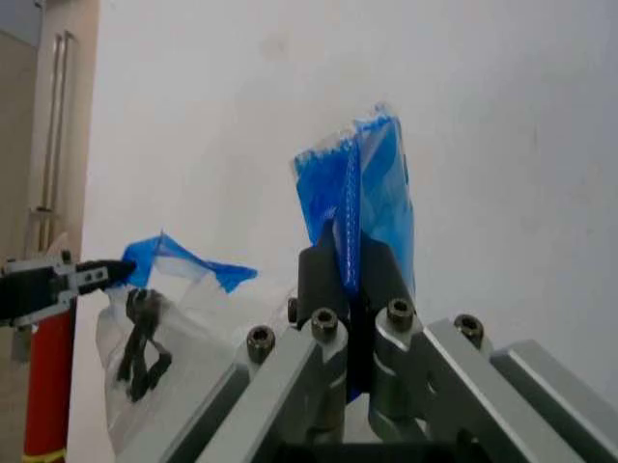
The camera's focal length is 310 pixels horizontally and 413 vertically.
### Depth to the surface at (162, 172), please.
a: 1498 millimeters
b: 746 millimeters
b

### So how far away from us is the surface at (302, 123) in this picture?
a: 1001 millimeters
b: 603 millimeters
b

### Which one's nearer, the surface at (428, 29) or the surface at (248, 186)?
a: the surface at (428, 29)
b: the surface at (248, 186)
a

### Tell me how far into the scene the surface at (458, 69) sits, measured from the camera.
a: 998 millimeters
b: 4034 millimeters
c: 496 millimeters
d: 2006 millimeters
c

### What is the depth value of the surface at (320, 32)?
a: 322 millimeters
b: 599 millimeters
b

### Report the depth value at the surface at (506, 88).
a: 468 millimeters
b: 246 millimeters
a

